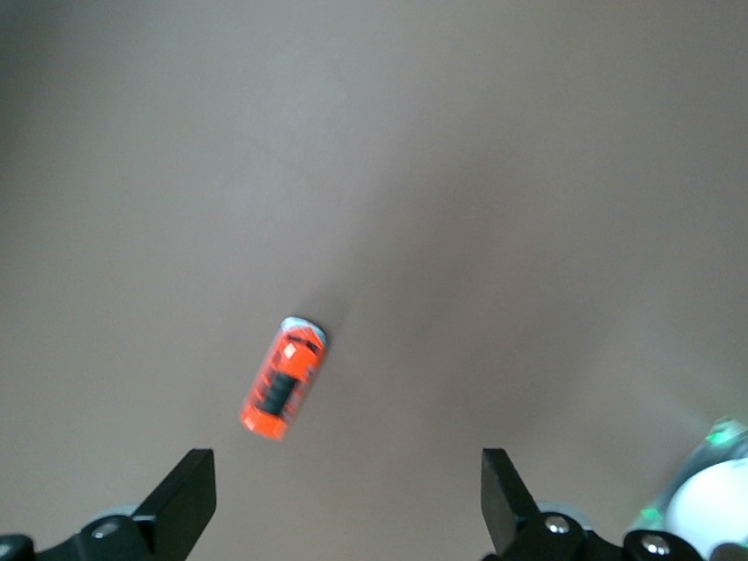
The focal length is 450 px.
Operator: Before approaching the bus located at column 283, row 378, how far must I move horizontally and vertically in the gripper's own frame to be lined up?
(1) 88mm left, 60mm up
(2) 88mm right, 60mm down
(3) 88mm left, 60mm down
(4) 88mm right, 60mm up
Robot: 3
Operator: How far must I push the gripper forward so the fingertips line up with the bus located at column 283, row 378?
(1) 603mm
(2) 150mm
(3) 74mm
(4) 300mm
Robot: 4
